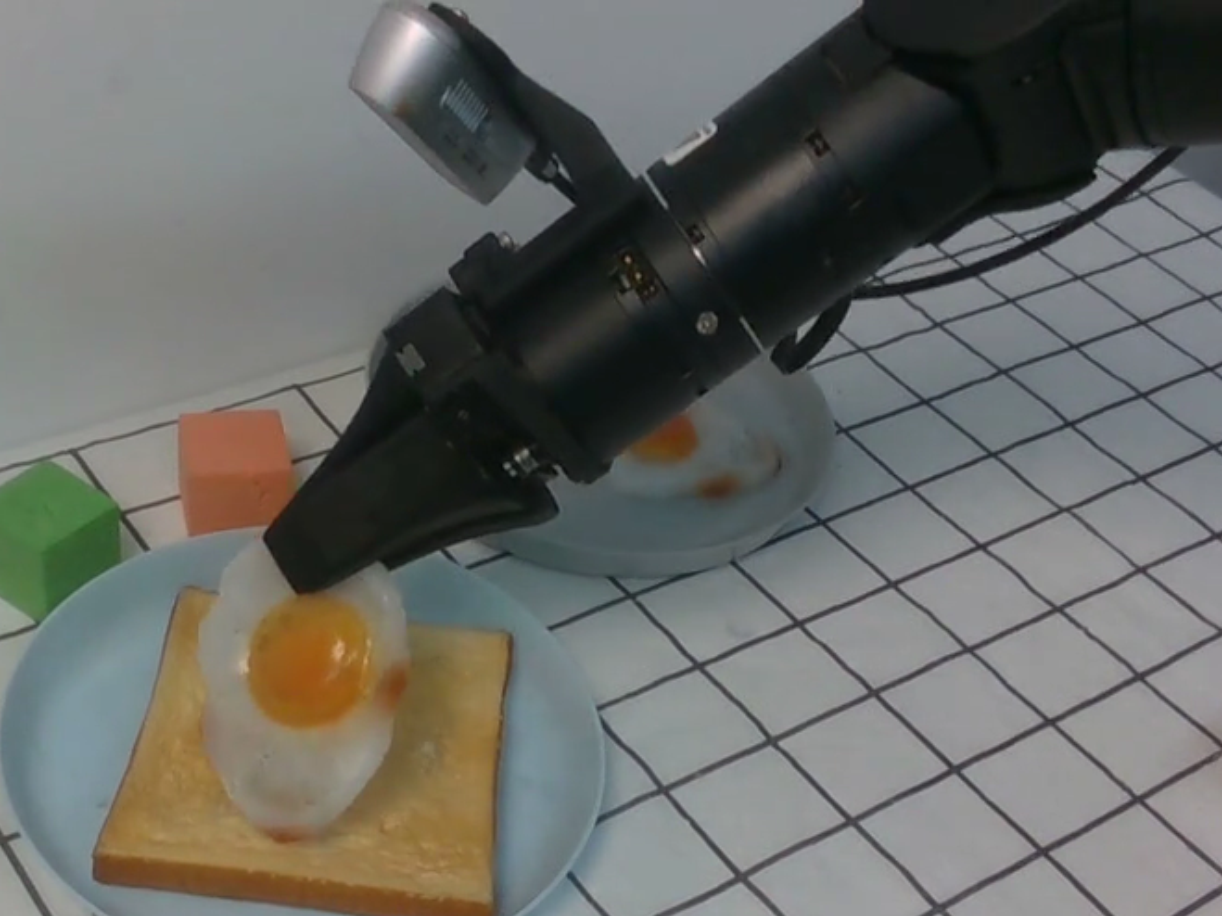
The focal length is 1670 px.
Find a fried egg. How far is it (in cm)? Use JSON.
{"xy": [301, 651], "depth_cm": 47.3}
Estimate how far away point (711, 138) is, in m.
0.42
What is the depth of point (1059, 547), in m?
0.67
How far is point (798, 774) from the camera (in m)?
0.56
